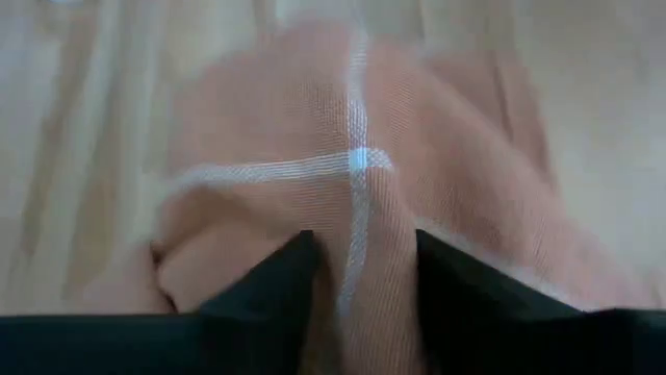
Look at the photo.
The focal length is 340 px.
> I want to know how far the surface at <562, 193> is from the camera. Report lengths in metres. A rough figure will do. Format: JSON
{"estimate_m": 0.19}
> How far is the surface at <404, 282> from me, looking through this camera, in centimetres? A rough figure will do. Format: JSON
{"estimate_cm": 9}
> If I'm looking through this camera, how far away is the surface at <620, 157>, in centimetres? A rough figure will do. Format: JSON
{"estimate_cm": 19}
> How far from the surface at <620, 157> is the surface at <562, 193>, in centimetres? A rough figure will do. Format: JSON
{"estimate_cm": 4}
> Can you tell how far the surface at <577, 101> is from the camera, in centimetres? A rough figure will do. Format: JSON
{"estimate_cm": 21}
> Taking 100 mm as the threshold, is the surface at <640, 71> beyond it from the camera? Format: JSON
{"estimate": true}
